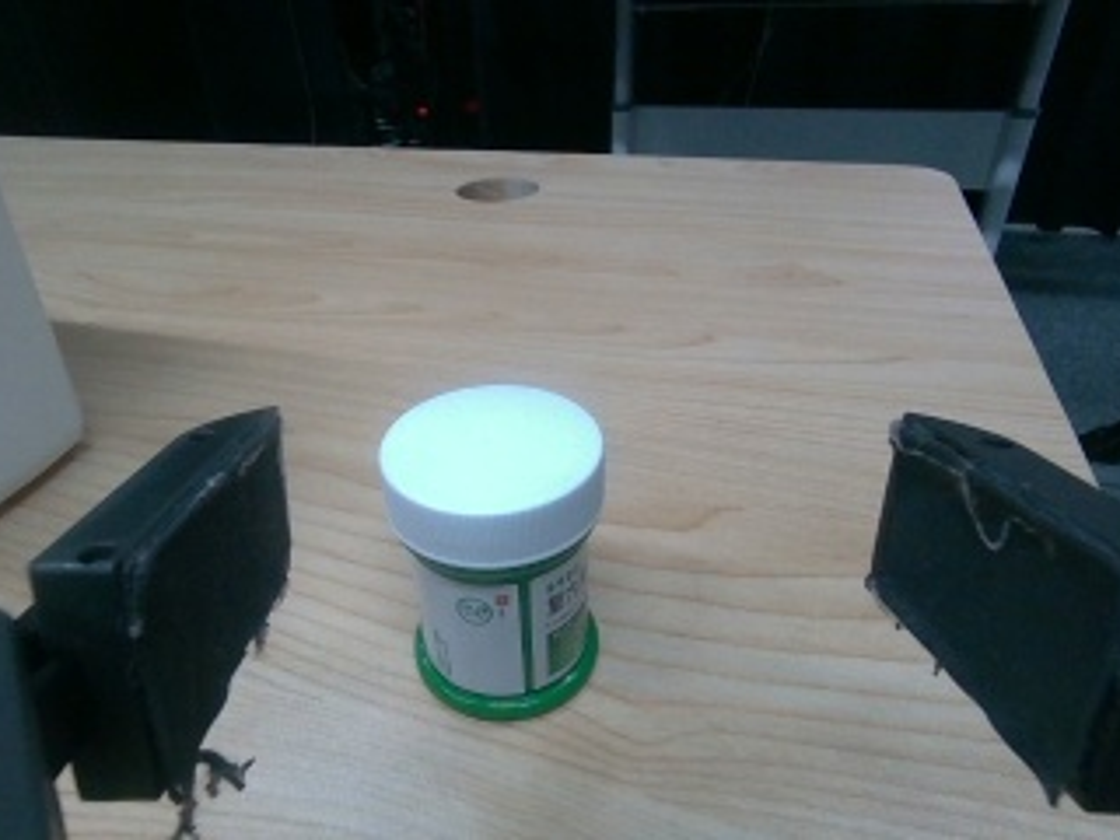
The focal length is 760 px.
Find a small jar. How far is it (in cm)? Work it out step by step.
Location: (495, 449)
Opposite edges: (480, 386), (535, 714)
Size in pixels = √((535 − 480)² + (714 − 386)²) = 333 px
Real size ≈ 6.6 cm
Distance = focal length × real size ÷ size in pixels = 760 × 6.6 ÷ 333 = 15.1 cm
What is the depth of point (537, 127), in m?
1.71
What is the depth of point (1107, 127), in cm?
163.7
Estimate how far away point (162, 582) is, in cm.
6.5
